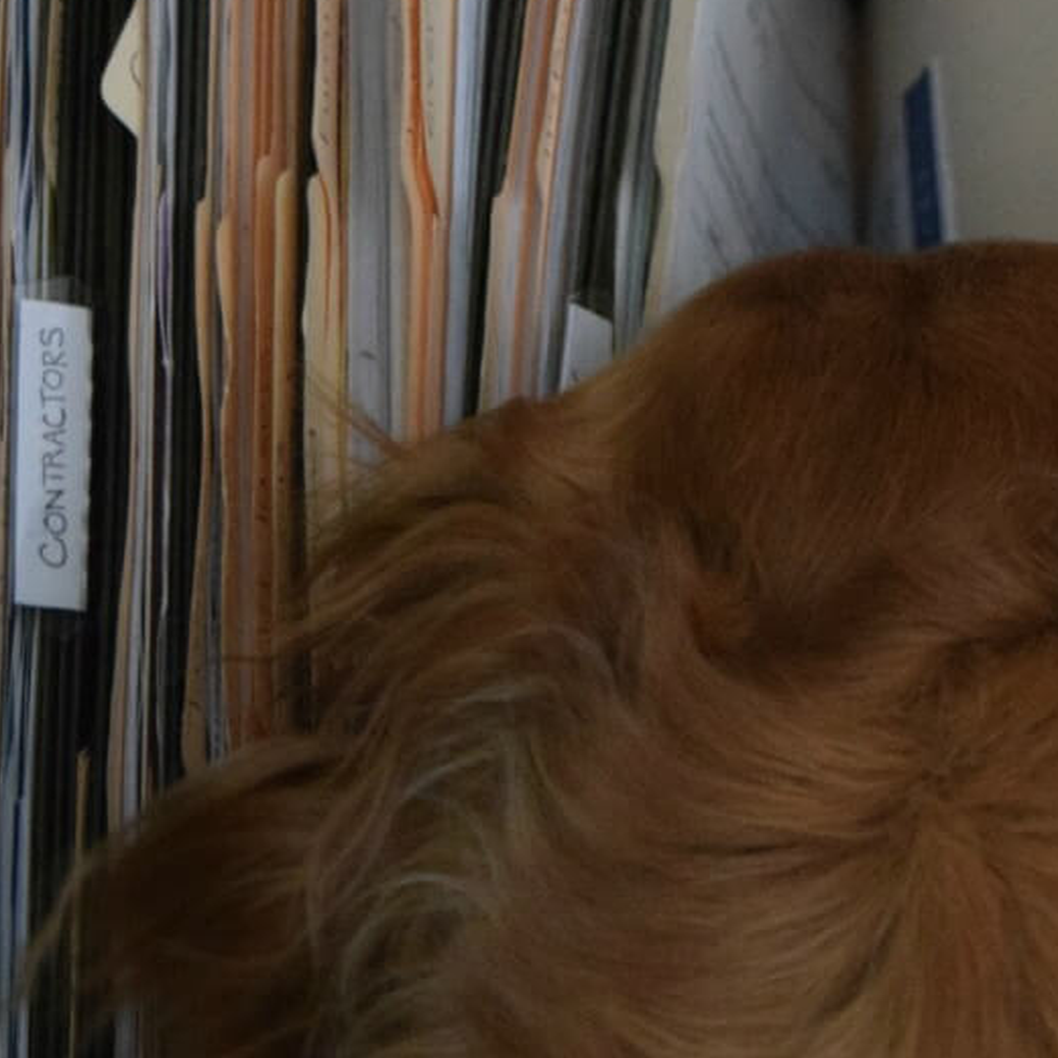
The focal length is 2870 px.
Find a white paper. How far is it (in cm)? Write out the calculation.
Position in the image: (51, 454)
Endpoints: (49, 609), (55, 300)
Apparent span = sqrt((55 - 49)^2 + (609 - 300)^2) = 309 px
Real span ≈ 5.2 cm
Depth = focal length * real span / apparent span = 2870 * 5.2 / 309 = 48.3 cm
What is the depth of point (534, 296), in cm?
47.9
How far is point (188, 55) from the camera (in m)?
0.485
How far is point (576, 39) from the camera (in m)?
0.485
